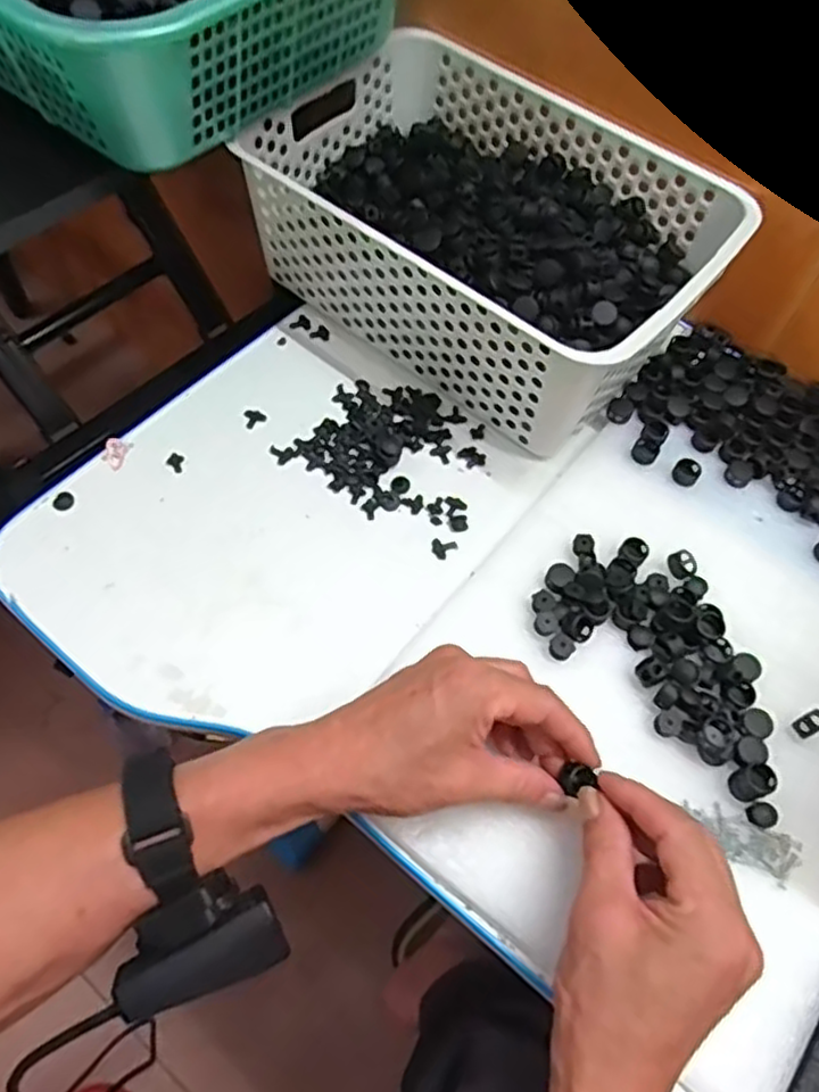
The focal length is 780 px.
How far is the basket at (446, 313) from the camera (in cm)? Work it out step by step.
Edges: (267, 117), (642, 367)
True size: about 31.5 cm
Size in the image = sqrt((642 - 267)^2 + (367 - 117)^2) = 451 px
Distance = focal length * true size / size in the image = 780 * 31.5 / 451 = 54.5 cm
